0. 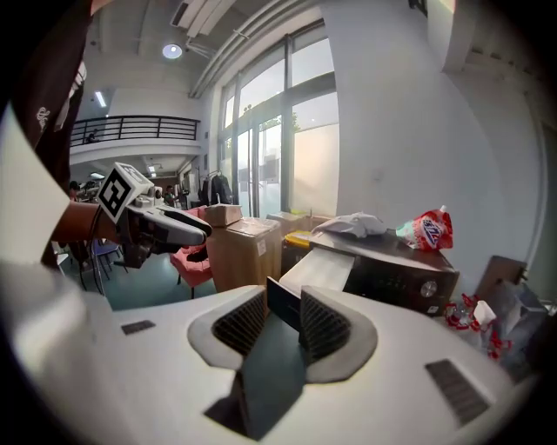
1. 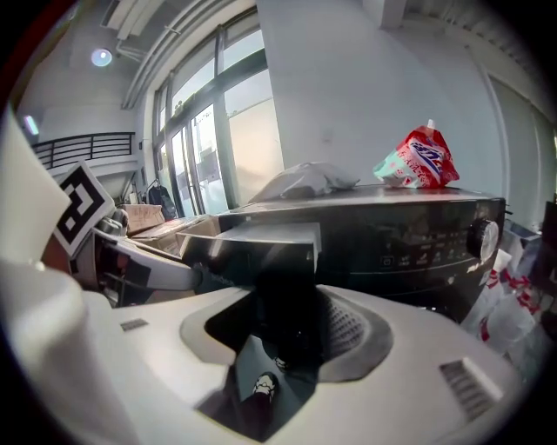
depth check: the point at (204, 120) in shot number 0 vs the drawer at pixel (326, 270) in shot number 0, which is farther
From the camera's viewpoint, the farther of the point at (204, 120) in shot number 0 and the drawer at pixel (326, 270) in shot number 0 is the point at (204, 120) in shot number 0.
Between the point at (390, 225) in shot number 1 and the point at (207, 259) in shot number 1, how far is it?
The point at (390, 225) in shot number 1 lies at a distance from the point at (207, 259) in shot number 1 of about 8.3 in.
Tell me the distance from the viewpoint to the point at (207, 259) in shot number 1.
As far as I can tell, the point at (207, 259) in shot number 1 is 4.6 in from the camera.
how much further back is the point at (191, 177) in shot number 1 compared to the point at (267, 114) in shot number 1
The additional distance from the camera to the point at (191, 177) in shot number 1, beyond the point at (267, 114) in shot number 1, is 26.0 in.
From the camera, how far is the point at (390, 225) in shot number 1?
Relative to the camera, the point at (390, 225) in shot number 1 sits at a depth of 5.3 in.
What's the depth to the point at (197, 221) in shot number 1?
The photo places the point at (197, 221) in shot number 1 at a depth of 22.7 in.
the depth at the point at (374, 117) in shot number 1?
The camera depth at the point at (374, 117) in shot number 1 is 27.4 in.
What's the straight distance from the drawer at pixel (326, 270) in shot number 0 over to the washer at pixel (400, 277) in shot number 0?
The washer at pixel (400, 277) in shot number 0 lies at a distance from the drawer at pixel (326, 270) in shot number 0 of about 10.4 in.
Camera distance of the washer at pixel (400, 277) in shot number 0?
The z-distance from the camera to the washer at pixel (400, 277) in shot number 0 is 13.2 in.
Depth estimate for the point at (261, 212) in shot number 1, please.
Looking through the camera, the point at (261, 212) in shot number 1 is about 7.4 in away.
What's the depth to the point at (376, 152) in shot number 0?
The distance between the lens and the point at (376, 152) in shot number 0 is 38.3 in.
